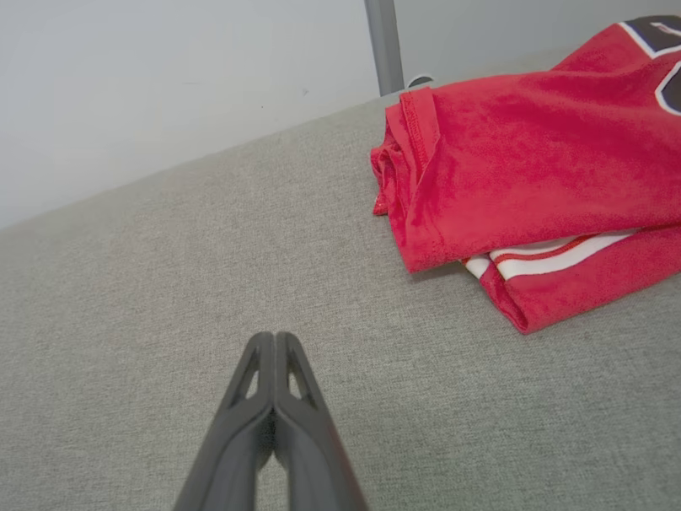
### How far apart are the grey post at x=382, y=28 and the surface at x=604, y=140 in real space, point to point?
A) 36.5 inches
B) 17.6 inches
B

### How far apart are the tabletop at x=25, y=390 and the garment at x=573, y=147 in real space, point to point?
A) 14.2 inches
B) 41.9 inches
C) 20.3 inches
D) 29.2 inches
A

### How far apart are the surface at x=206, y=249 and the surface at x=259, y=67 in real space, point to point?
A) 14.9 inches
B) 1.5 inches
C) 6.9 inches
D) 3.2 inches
A

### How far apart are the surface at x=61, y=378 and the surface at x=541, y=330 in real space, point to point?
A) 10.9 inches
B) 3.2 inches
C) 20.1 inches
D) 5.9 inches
A

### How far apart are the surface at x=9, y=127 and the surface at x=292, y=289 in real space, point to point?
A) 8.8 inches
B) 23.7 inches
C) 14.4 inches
B

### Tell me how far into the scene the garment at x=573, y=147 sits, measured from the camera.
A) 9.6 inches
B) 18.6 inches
A

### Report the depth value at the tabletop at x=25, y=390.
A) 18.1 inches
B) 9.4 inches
B

